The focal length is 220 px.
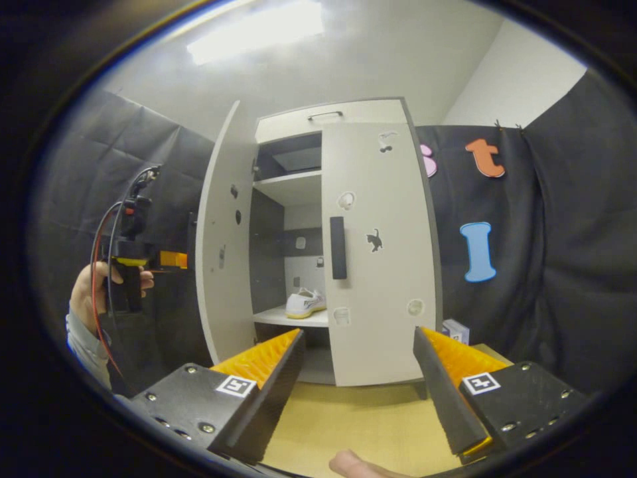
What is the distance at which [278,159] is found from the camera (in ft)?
2.50

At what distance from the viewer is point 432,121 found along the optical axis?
6.469ft

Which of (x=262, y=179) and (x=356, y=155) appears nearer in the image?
(x=356, y=155)

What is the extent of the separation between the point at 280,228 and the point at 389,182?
1.648 feet

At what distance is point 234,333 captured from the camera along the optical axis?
0.44 metres

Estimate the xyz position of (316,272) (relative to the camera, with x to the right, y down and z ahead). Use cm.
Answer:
(-0.8, 14.6, 81.2)

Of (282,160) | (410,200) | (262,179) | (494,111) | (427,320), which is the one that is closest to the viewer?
(427,320)

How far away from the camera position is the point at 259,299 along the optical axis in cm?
61.7

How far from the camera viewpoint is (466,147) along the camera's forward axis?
32.75 inches

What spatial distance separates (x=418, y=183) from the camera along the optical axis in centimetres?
45.9

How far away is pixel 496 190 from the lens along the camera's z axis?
0.75 metres

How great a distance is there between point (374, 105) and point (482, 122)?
55.24 inches

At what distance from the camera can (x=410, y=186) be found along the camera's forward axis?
46.3cm

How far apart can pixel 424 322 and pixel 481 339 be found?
710mm

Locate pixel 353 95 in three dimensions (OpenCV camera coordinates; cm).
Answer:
(27.4, -166.8, 169.3)

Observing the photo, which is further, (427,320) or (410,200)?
(410,200)

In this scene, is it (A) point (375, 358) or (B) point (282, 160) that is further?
(B) point (282, 160)

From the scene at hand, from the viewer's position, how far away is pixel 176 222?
839 millimetres

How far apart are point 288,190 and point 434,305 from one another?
1.953ft

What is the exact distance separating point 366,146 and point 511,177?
0.88 metres

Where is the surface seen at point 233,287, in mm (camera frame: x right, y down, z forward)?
(-214, 130, 482)

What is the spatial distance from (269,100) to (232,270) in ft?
6.99

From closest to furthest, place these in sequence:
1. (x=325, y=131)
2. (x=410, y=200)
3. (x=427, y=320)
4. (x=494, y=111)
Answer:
1. (x=427, y=320)
2. (x=410, y=200)
3. (x=325, y=131)
4. (x=494, y=111)
